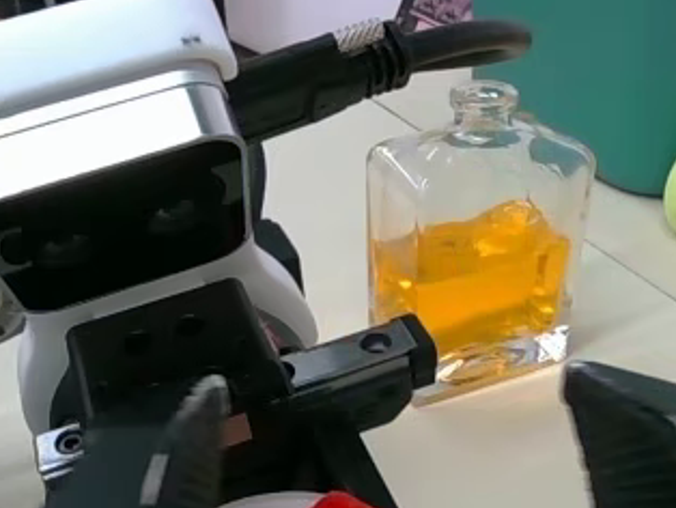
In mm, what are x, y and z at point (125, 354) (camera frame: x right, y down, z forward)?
(-36, 17, 142)

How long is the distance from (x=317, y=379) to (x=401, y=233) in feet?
0.729

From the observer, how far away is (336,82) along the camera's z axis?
0.509 feet

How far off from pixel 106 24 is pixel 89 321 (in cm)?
5.3

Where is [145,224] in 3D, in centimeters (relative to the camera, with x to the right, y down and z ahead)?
(-2.9, -0.4, 12.6)

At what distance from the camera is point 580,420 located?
0.094 m

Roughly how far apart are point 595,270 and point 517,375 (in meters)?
0.113

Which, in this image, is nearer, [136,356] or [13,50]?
[13,50]

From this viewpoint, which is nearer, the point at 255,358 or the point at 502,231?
the point at 255,358

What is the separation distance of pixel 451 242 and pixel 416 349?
214 millimetres

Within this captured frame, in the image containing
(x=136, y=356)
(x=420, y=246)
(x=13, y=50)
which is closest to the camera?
(x=13, y=50)

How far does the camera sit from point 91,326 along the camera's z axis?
144 mm

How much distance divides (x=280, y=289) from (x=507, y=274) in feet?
0.734

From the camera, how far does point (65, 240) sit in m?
0.121

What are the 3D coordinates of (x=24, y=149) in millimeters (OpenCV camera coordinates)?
(-40, -13, 109)

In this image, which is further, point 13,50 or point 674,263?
point 674,263

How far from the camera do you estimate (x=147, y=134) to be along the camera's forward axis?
11.2 centimetres

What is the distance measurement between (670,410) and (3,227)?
0.084 meters

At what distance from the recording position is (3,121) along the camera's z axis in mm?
111

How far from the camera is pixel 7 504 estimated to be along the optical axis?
33.9cm

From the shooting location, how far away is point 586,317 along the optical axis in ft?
1.480

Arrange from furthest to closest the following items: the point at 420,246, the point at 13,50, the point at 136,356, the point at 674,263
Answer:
the point at 674,263 → the point at 420,246 → the point at 136,356 → the point at 13,50

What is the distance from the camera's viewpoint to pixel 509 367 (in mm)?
402
